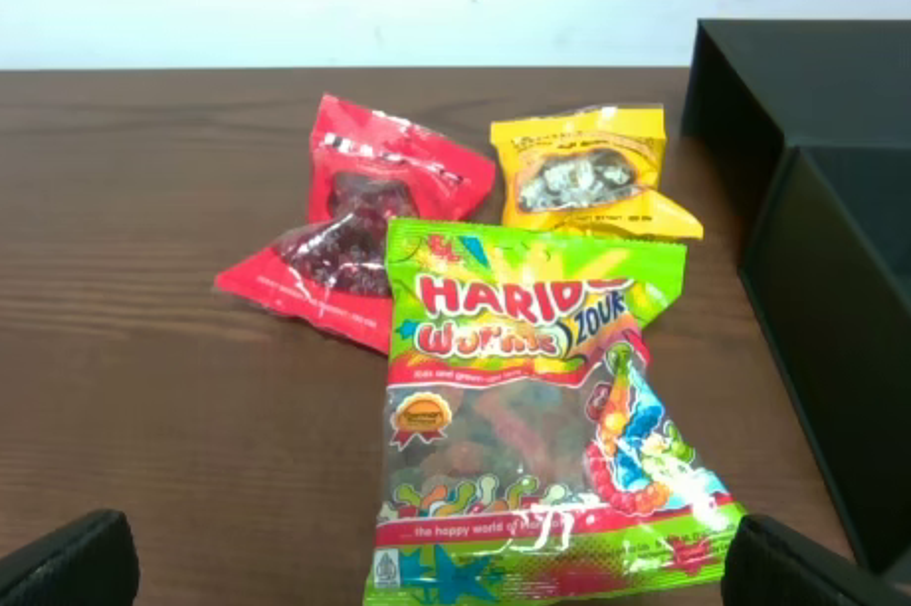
right of the claw: the gummy bag located at (395,171)? Return a boolean. Answer: false
How much does the wrist need to advance for the fingertips to be even with the gummy bag located at (395,171)? Answer: approximately 11 inches
